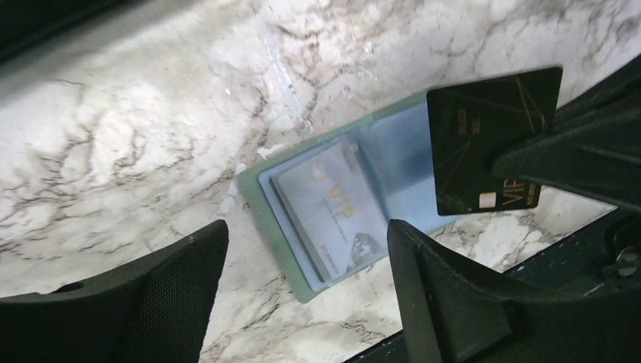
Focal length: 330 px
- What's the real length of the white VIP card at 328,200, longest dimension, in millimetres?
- around 88 millimetres
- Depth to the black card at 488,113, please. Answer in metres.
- around 0.149 metres
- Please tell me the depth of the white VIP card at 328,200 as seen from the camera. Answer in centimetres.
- around 22.7 centimetres
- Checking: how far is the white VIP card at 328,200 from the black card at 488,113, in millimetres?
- around 115 millimetres
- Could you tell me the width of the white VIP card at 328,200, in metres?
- around 0.060 metres
